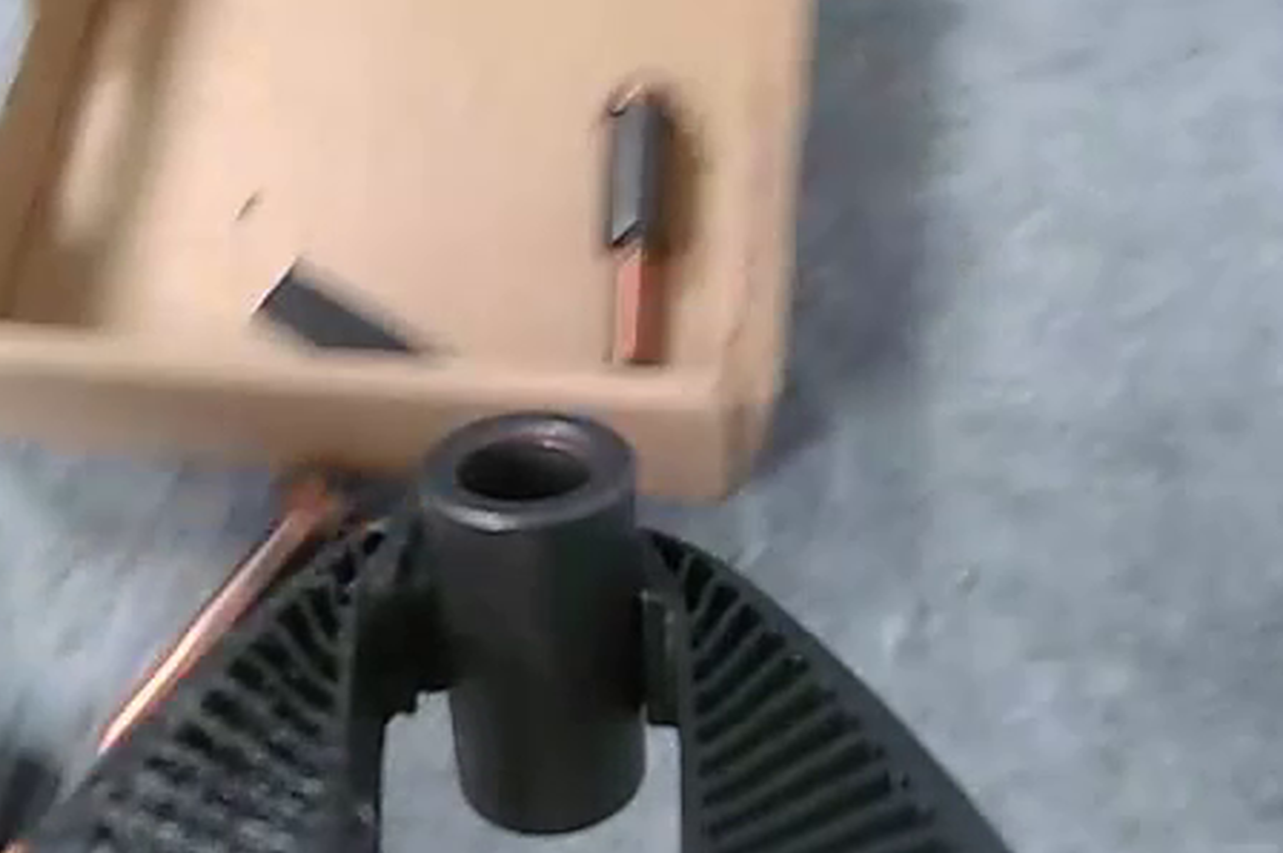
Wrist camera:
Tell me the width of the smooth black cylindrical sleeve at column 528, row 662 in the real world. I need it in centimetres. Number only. 1.9
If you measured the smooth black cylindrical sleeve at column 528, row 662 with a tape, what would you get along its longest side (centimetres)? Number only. 4.3
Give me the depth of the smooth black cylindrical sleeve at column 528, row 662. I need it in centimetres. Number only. 12.2
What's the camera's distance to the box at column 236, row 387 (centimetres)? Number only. 24.1
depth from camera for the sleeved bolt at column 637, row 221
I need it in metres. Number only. 0.290
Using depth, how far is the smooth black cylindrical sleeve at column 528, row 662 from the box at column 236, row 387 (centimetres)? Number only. 13.7
